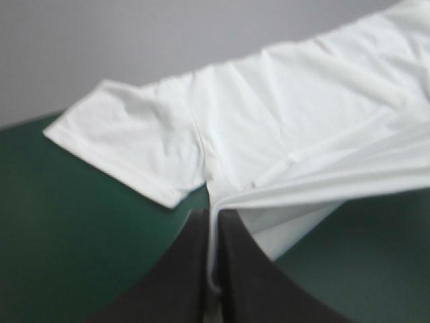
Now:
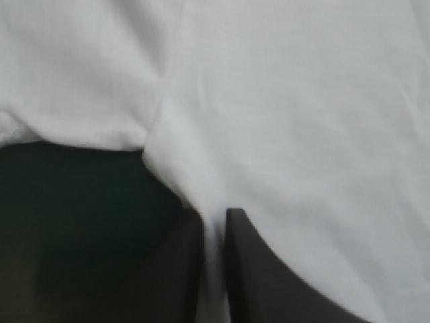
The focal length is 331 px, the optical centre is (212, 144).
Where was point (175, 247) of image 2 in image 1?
on the gripper
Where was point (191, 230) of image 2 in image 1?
on the gripper
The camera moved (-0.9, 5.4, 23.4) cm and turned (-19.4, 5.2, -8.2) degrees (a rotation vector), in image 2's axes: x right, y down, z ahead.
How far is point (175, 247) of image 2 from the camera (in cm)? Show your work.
Same point in image 1: it moves with the camera, so can't triangulate
Depth ≈ 8.9 cm
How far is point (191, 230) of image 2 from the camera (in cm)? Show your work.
Same point in image 1: it moves with the camera, so can't triangulate
Depth ≈ 9.8 cm
